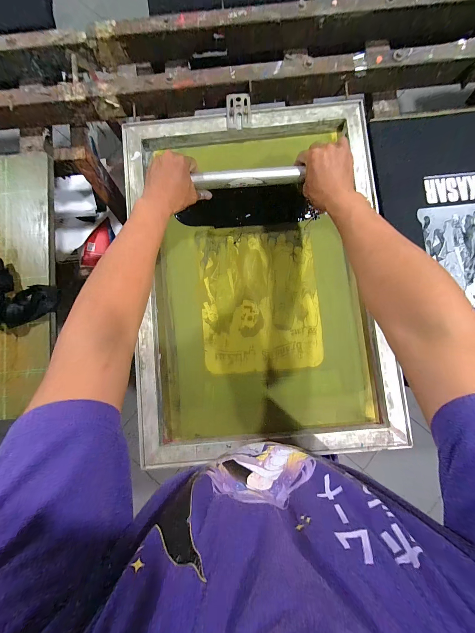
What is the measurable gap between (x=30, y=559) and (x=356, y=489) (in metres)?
0.263

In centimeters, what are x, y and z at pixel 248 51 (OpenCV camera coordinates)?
(2.7, -63.3, 56.7)

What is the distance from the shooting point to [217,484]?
0.270 m

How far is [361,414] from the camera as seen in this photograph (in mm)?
486

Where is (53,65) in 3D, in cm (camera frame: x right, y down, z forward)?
(-44.2, -60.2, 56.9)

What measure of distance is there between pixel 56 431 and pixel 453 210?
75.5cm

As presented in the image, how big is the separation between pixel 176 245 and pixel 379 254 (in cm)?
39.0

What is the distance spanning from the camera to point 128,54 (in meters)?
0.560

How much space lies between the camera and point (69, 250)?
1.066m

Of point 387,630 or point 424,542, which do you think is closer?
point 387,630

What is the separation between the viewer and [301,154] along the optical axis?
423mm

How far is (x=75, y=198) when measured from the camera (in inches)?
39.48

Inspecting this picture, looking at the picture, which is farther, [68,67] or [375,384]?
[68,67]

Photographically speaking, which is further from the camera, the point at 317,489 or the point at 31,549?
the point at 317,489

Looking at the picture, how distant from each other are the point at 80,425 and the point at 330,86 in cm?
76.5

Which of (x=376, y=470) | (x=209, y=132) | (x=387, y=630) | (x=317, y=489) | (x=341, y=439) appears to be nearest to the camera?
(x=387, y=630)

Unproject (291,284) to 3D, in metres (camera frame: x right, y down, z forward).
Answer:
(0.116, -0.070, 0.511)

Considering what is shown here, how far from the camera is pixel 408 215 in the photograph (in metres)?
0.536

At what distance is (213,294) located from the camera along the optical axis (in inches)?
20.25

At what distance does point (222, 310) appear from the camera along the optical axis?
509 mm

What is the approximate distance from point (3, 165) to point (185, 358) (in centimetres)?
62.4

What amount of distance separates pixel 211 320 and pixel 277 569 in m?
0.392

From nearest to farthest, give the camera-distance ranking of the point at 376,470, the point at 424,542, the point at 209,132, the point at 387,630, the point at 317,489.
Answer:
the point at 387,630 < the point at 424,542 < the point at 317,489 < the point at 209,132 < the point at 376,470
